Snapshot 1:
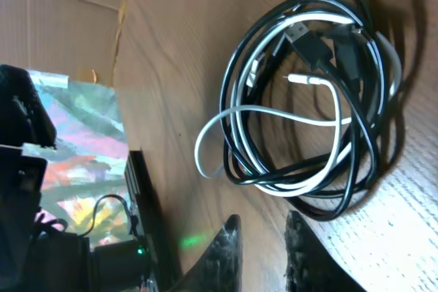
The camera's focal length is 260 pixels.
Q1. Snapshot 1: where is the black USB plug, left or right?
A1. Right.

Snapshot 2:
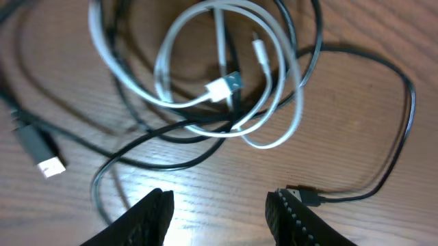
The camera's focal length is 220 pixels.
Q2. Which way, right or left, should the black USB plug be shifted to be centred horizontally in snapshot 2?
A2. Right.

